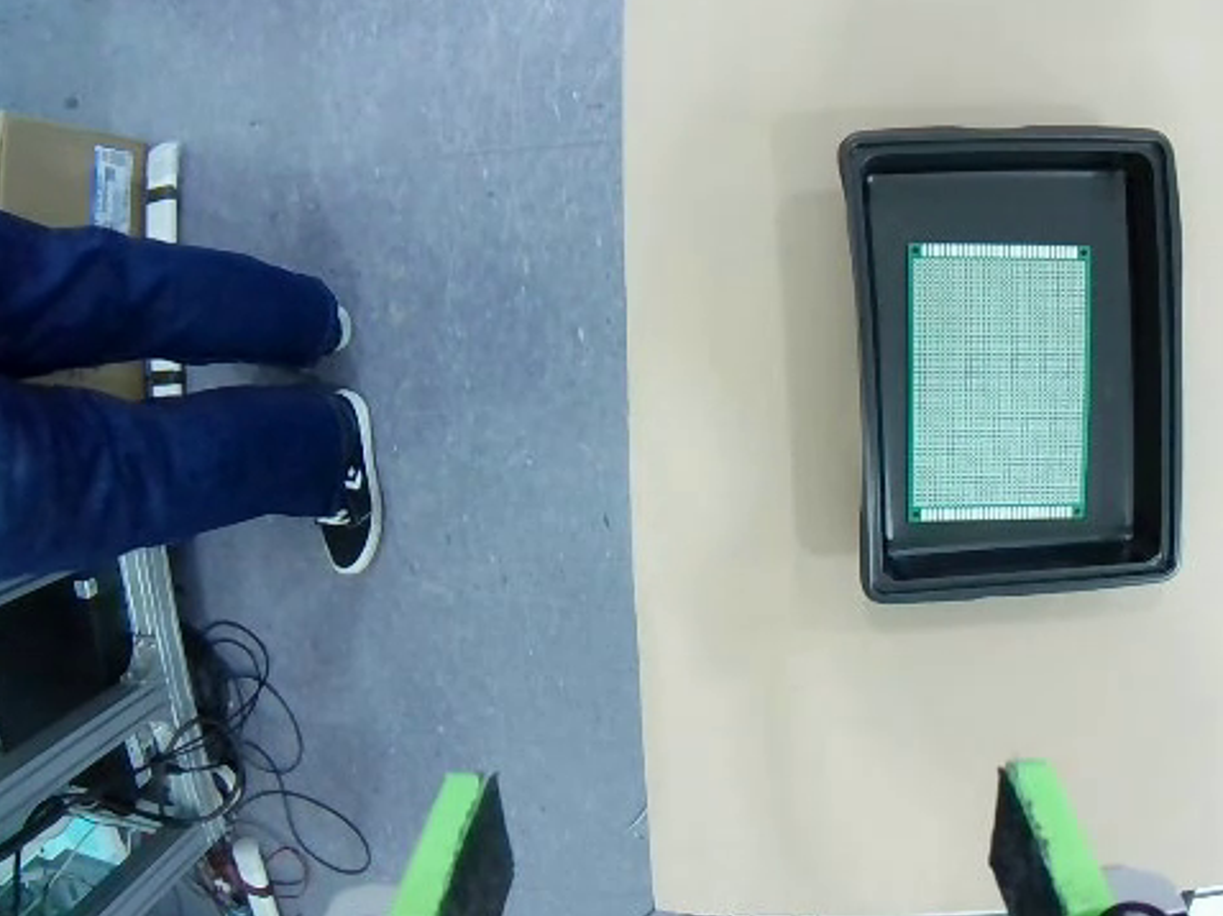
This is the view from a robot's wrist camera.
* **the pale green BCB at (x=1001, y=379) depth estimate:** 0.383 meters
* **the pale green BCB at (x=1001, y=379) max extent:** 0.120 meters
